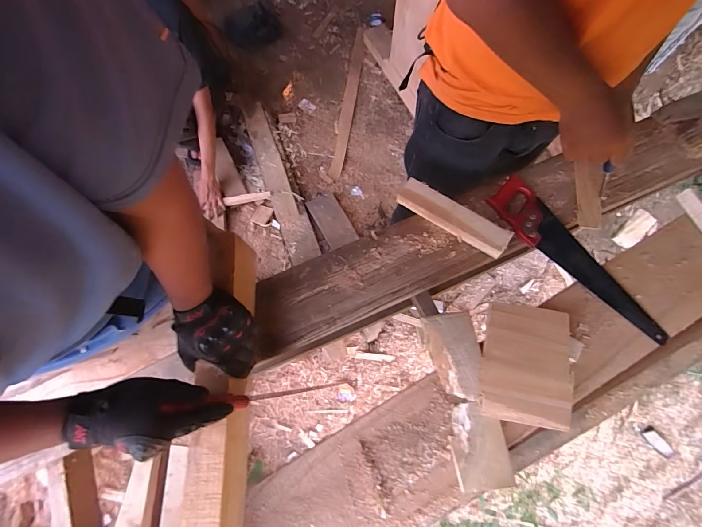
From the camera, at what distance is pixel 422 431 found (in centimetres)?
60.4

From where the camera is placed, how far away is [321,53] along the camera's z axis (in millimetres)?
1616

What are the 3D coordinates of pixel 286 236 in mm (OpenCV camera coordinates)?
(-259, -110, 1380)

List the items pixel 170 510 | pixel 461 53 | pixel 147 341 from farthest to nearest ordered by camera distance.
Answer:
pixel 170 510 > pixel 147 341 > pixel 461 53

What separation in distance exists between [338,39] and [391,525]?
1825 millimetres

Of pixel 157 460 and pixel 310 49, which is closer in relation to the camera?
pixel 157 460

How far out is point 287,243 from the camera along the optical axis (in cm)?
137.0

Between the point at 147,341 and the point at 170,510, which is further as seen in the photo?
the point at 170,510

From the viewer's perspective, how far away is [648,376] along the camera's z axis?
24.95 inches

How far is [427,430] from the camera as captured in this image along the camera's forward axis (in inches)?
23.79

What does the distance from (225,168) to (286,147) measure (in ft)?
0.885

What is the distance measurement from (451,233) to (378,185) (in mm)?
811

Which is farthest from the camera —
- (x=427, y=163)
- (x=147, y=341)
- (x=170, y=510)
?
(x=170, y=510)

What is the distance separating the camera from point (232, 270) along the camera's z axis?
592 millimetres

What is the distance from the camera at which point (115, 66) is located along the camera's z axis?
0.188 m

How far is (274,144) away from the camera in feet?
4.724

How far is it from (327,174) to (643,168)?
1055mm

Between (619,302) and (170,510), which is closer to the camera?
(619,302)

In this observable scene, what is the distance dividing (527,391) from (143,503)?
133.5cm

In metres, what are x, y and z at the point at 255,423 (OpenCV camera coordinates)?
(-0.371, 0.624, 1.340)

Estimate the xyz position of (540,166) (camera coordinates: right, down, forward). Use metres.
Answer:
(0.418, -0.215, 0.759)

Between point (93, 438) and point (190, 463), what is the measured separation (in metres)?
0.153

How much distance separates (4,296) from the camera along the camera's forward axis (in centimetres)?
20.4
